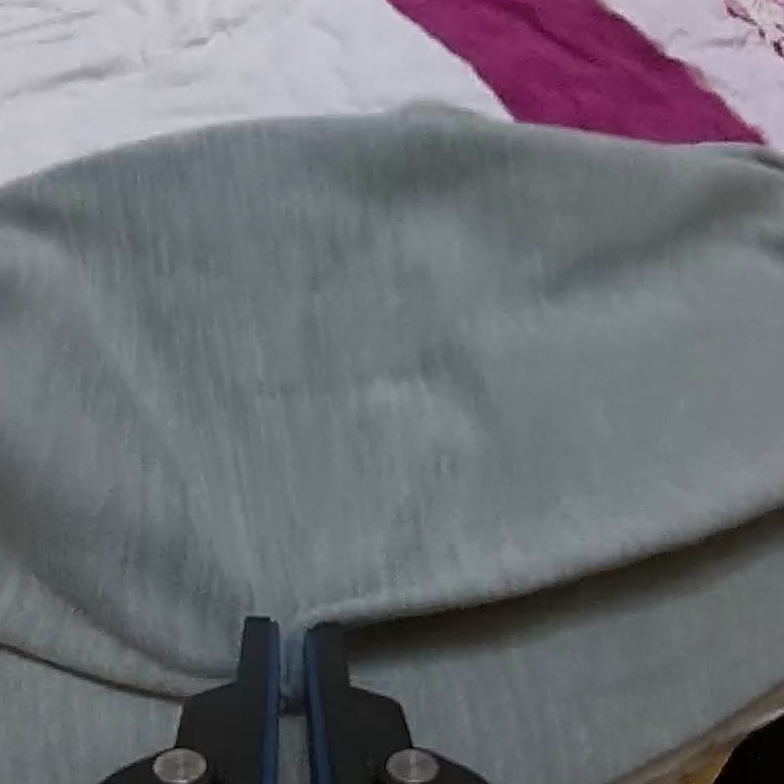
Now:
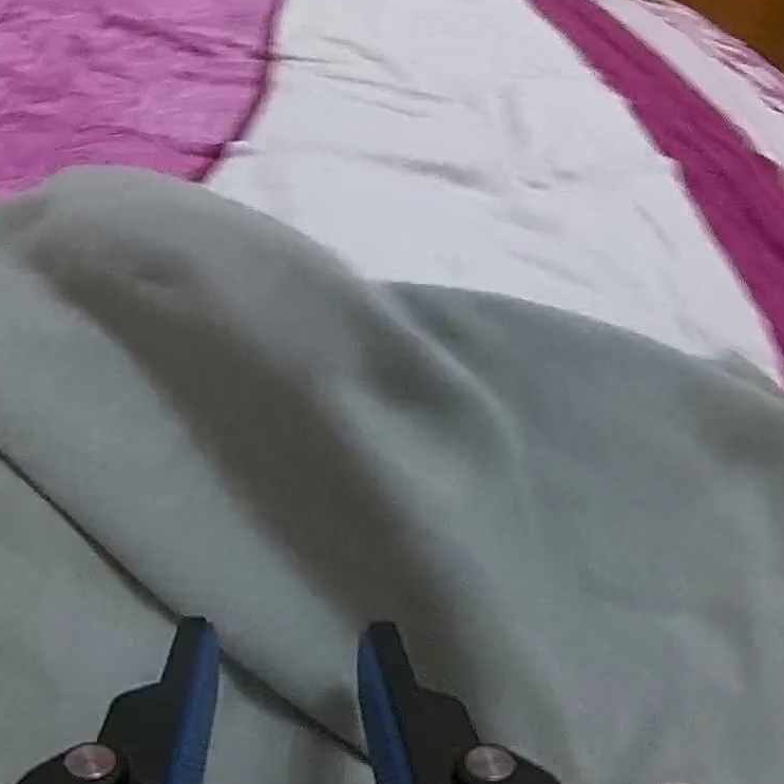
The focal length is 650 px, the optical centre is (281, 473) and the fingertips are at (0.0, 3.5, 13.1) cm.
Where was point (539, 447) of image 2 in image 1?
[145, 277]
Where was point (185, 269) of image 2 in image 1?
out of view
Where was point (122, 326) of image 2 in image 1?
out of view
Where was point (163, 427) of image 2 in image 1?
out of view
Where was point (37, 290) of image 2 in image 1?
out of view
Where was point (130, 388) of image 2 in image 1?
out of view
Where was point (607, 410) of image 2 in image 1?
[215, 206]
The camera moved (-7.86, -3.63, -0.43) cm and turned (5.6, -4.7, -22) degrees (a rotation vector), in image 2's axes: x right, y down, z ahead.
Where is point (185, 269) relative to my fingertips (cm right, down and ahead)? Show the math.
Same point in image 1: out of view, so can't triangulate
Estimated depth ≈ 16.2 cm
Right of the camera ≈ -2.5 cm
Down from the camera ≈ -5.3 cm
Offset = (right, down, depth) − fingertips = (-2.5, -5.3, 16.2) − (0.0, 3.5, 13.1) = (-2.5, -8.8, 3.1) cm
Between the fingers? no
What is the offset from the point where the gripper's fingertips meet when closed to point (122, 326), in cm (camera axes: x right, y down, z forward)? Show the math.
Same point in image 1: out of view, so can't triangulate
Estimated depth ≈ 16.6 cm
Right of the camera ≈ -4.2 cm
Down from the camera ≈ -3.9 cm
Offset = (right, down, depth) − fingertips = (-4.2, -3.9, 16.6) − (0.0, 3.5, 13.1) = (-4.2, -7.4, 3.5) cm
Between the fingers? no
